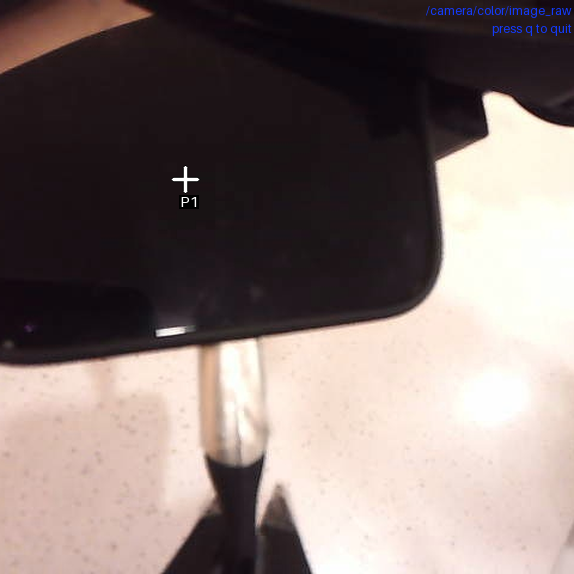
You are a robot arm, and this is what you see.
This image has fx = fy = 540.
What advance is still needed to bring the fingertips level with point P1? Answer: Looking down the gripper's axis, the fingertips are behind point P1 by 1.0 cm.
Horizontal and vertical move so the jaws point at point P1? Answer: Aiming the tool tip at point P1 without moving forward requires 0.7 cm to the left and 5.5 cm up.
